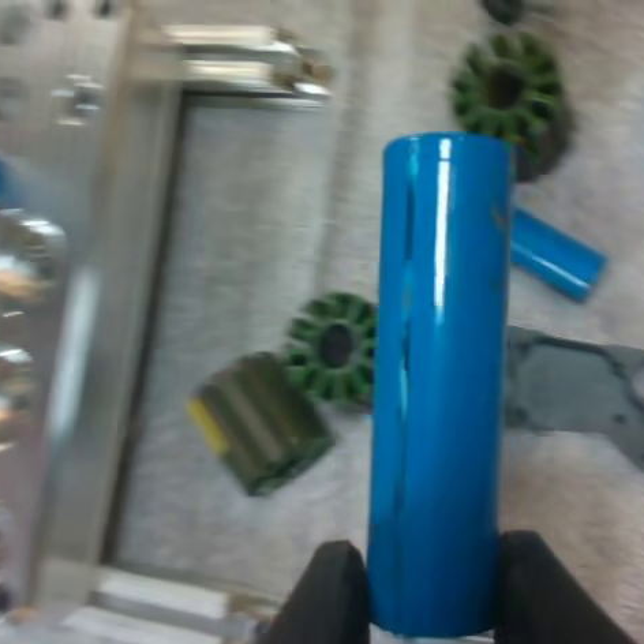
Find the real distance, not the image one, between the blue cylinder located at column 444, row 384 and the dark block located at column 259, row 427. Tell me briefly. approx 8.4in
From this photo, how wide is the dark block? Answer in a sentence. I'd say 1.4in.
